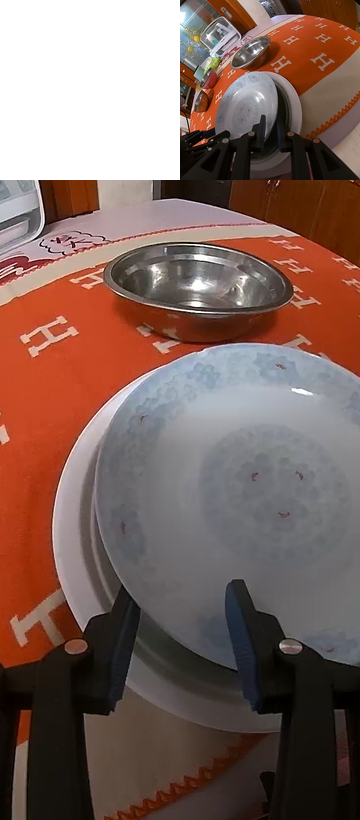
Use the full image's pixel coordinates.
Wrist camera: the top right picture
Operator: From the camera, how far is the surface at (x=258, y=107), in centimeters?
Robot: 16.3 centimeters
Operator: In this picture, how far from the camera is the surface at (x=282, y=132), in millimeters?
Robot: 78 millimeters
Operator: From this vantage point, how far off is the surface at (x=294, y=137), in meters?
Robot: 0.068 meters
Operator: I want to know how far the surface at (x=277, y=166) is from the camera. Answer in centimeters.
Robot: 10.4 centimeters
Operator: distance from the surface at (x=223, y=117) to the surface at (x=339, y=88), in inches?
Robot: 10.7 inches
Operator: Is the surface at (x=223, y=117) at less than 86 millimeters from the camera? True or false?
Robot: false
